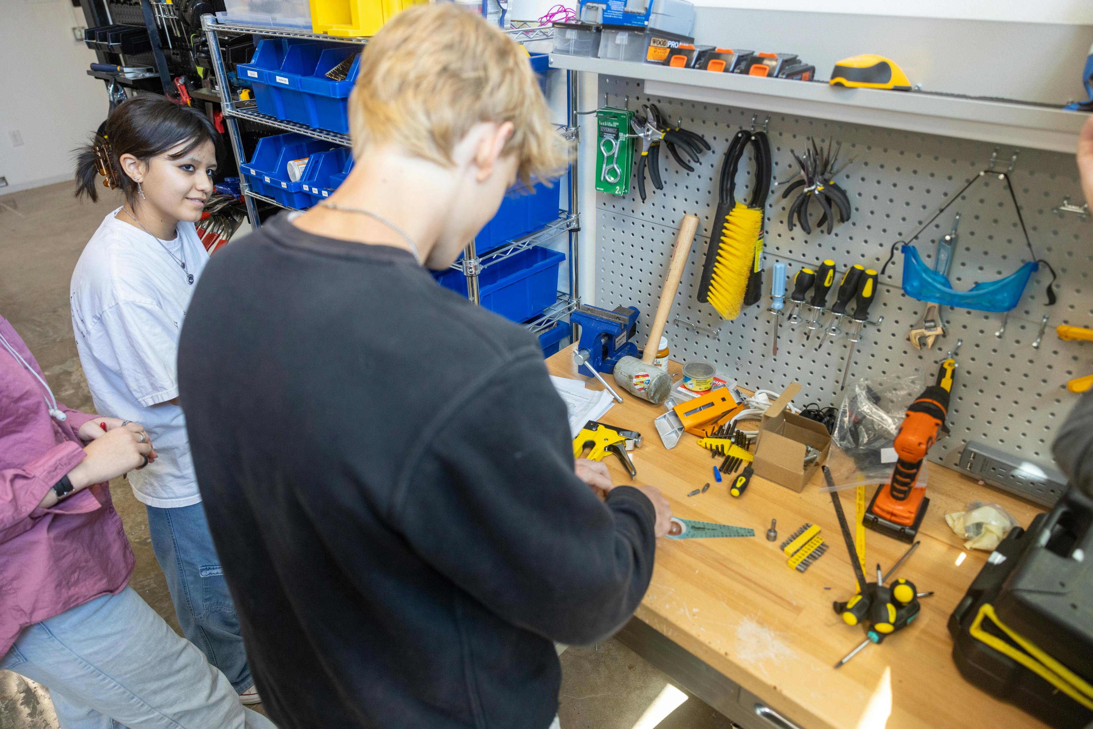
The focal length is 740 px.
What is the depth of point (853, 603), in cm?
94.9
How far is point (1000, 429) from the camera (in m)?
1.120
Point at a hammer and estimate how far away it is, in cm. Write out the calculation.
Position in the image: (644, 366)
Edges: (640, 397), (692, 215)
Span in pixels = sqrt((692 - 640)^2 + (397 - 215)^2) = 189 px
Real span ≈ 34.0 cm
Depth = focal length * real span / span in pixels = 740 * 34.0 / 189 = 133.1 cm
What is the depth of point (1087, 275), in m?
0.970
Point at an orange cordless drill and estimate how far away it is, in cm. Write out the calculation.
Position in the image: (910, 453)
Edges: (889, 536), (950, 359)
Span in pixels = sqrt((950 - 889)^2 + (536 - 359)^2) = 187 px
Real span ≈ 26.7 cm
Depth = focal length * real span / span in pixels = 740 * 26.7 / 187 = 105.7 cm
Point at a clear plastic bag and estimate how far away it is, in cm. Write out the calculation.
Position in the image: (871, 431)
Edges: (840, 490), (895, 377)
Span in pixels = sqrt((895 - 840)^2 + (490 - 377)^2) = 126 px
Real span ≈ 19.7 cm
Depth = focal length * real span / span in pixels = 740 * 19.7 / 126 = 115.7 cm
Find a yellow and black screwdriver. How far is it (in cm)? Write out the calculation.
Position in the image: (860, 314)
Edges: (842, 388), (871, 269)
Span in pixels = sqrt((871 - 842)^2 + (388 - 269)^2) = 122 px
Real span ≈ 18.9 cm
Depth = focal length * real span / span in pixels = 740 * 18.9 / 122 = 114.6 cm
